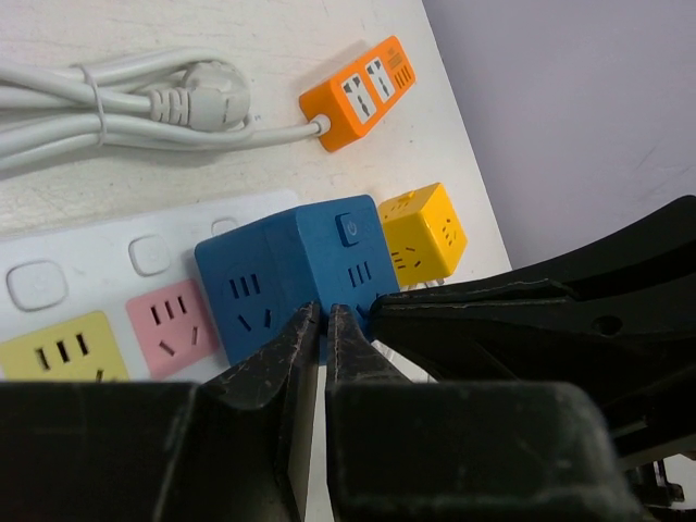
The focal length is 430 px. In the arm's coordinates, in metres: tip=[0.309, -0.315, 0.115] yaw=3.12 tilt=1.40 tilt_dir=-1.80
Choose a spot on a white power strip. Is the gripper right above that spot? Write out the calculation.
White power strip: at (66, 274)
Spot straight below the gripper: (242, 333)
Gap right in the image ~ -0.062 m
Gap up in the image ~ 0.011 m
Image right, in the arm's axes = (cos(yaw), sin(yaw)) = (cos(3.12), sin(3.12)) = (-1.000, 0.022)
Image up, in the arm's axes = (-sin(yaw), cos(yaw)) = (-0.022, -1.000)
Move = gap right * image right + gap up * image up = -0.062 * (-1.000, 0.022) + 0.011 * (-0.022, -1.000) = (0.062, -0.012) m
Target = tip + move = (0.309, -0.315) + (0.062, -0.012) = (0.371, -0.327) m
Length of the move = sqrt(0.062**2 + (-0.012)**2) = 0.063 m
Lined up (within 0.02 m)? 0.063 >= 0.02, so no
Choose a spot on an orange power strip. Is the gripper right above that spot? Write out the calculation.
Orange power strip: at (359, 95)
Spot straight below the gripper: (242, 333)
Gap right in the image ~ 0.095 m
Gap up in the image ~ 0.209 m
Image right, in the arm's axes = (cos(yaw), sin(yaw)) = (cos(3.12), sin(3.12)) = (-1.000, 0.022)
Image up, in the arm's axes = (-sin(yaw), cos(yaw)) = (-0.022, -1.000)
Move = gap right * image right + gap up * image up = 0.095 * (-1.000, 0.022) + 0.209 * (-0.022, -1.000) = (-0.100, -0.207) m
Target = tip + move = (0.309, -0.315) + (-0.100, -0.207) = (0.209, -0.522) m
Length of the move = sqrt((-0.100)**2 + (-0.207)**2) = 0.230 m
Lined up (within 0.02 m)? 0.230 >= 0.02, so no
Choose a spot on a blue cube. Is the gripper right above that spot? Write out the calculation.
Blue cube: at (322, 252)
Spot straight below the gripper: (242, 333)
Gap right in the image ~ -0.001 m
Gap up in the image ~ 0.022 m
Image right, in the arm's axes = (cos(yaw), sin(yaw)) = (cos(3.12), sin(3.12)) = (-1.000, 0.022)
Image up, in the arm's axes = (-sin(yaw), cos(yaw)) = (-0.022, -1.000)
Move = gap right * image right + gap up * image up = -0.001 * (-1.000, 0.022) + 0.022 * (-0.022, -1.000) = (0.001, -0.022) m
Target = tip + move = (0.309, -0.315) + (0.001, -0.022) = (0.310, -0.337) m
Length of the move = sqrt(0.001**2 + (-0.022)**2) = 0.022 m
Lined up (within 0.02 m)? 0.022 >= 0.02, so no
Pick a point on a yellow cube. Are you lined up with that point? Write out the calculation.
Yellow cube: at (424, 233)
Spot straight below the gripper: (242, 333)
Gap right in the image ~ 0.149 m
Gap up in the image ~ 0.104 m
Image right, in the arm's axes = (cos(yaw), sin(yaw)) = (cos(3.12), sin(3.12)) = (-1.000, 0.022)
Image up, in the arm's axes = (-sin(yaw), cos(yaw)) = (-0.022, -1.000)
Move = gap right * image right + gap up * image up = 0.149 * (-1.000, 0.022) + 0.104 * (-0.022, -1.000) = (-0.151, -0.101) m
Target = tip + move = (0.309, -0.315) + (-0.151, -0.101) = (0.158, -0.416) m
Length of the move = sqrt((-0.151)**2 + (-0.101)**2) = 0.182 m
Lined up (within 0.02 m)? 0.182 >= 0.02, so no
